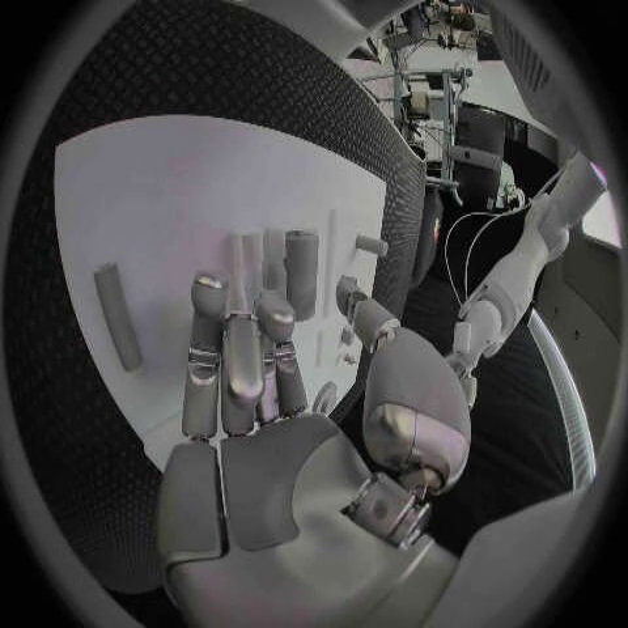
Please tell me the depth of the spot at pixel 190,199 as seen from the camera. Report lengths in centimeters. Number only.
8.5

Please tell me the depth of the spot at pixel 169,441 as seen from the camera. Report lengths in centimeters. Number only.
11.2

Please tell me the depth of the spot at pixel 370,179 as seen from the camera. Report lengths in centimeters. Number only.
22.4

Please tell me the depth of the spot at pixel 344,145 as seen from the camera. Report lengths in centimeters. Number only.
16.8

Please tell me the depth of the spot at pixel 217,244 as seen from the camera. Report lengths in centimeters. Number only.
10.7

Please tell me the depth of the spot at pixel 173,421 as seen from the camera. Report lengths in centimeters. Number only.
11.3

